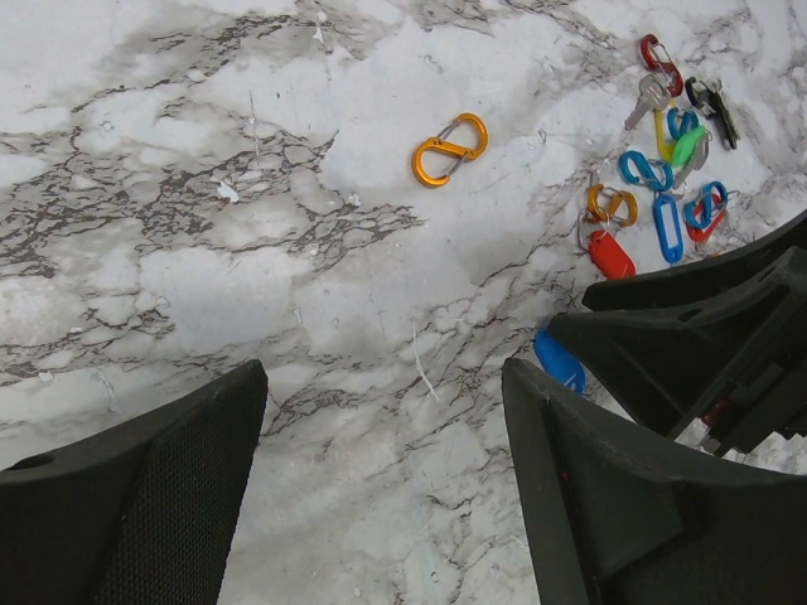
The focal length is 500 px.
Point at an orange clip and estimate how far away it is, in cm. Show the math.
Pixel: (435, 144)
Opposite edges: (437, 135), (461, 163)
Size in the image = √((461 - 437)² + (163 - 135)²) = 37 px
Real size ≈ 1.9 cm
Distance from the camera = focal length · real size / size in the image = 500 · 1.9 / 37 = 25.7 cm
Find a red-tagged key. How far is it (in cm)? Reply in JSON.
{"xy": [609, 257], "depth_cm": 30.6}
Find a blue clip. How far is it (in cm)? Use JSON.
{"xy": [559, 362], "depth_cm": 27.8}
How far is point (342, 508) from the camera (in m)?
0.21
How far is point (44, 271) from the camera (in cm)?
16.6
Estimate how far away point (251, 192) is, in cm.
20.2
